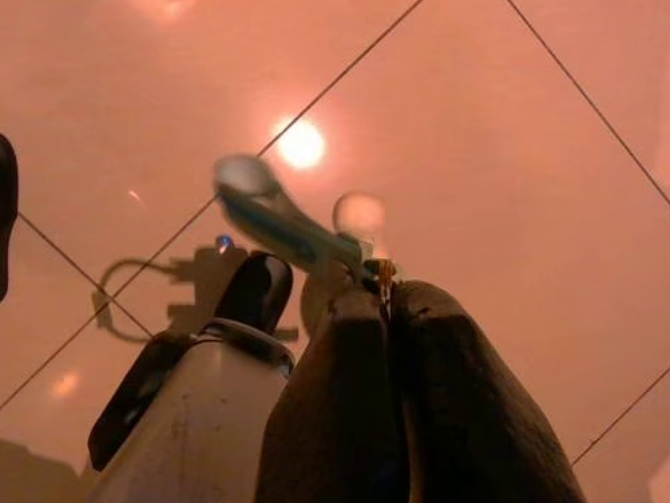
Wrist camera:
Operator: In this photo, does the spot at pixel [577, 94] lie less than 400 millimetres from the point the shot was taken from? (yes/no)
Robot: no
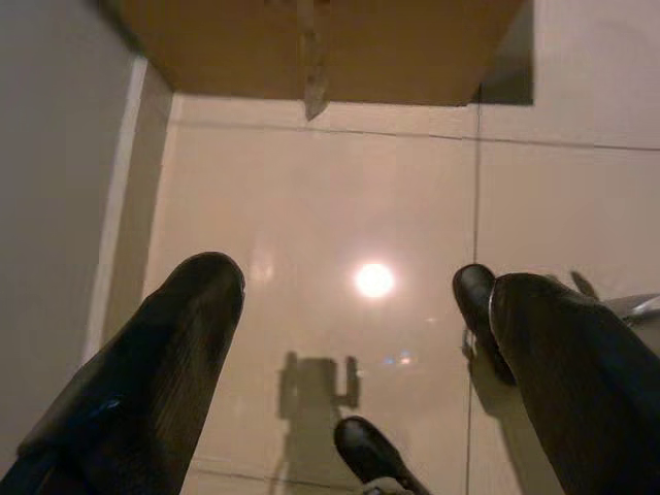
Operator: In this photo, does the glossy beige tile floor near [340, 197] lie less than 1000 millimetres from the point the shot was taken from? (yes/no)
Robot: yes
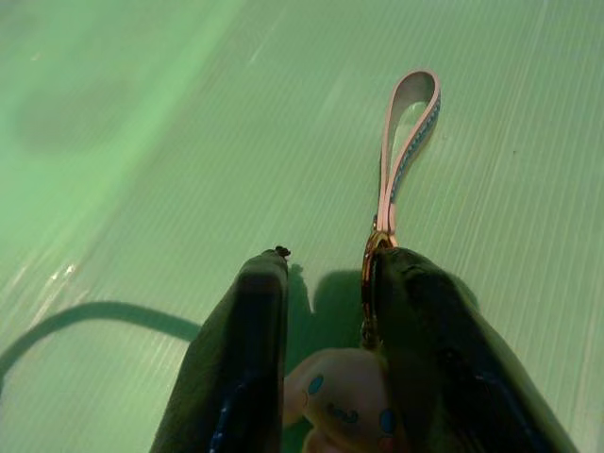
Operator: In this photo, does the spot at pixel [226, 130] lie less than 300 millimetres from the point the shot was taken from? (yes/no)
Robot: yes
